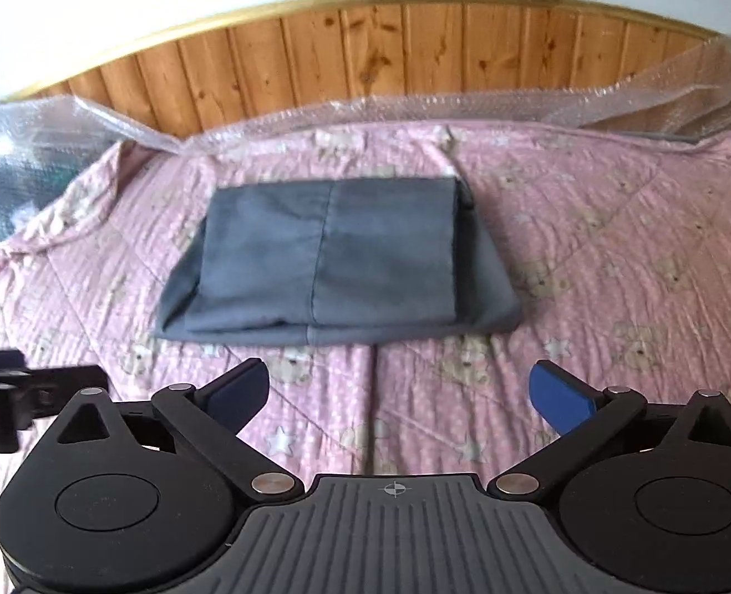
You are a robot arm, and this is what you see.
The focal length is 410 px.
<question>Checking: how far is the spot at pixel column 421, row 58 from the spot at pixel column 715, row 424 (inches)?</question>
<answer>Looks like 25.5 in.</answer>
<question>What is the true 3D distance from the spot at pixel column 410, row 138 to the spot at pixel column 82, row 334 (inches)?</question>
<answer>Somewhere around 21.8 in.</answer>
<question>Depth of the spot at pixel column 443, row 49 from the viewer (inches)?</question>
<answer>Maybe 22.1 in.</answer>
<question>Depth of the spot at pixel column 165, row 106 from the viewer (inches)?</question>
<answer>It's 25.2 in away.</answer>
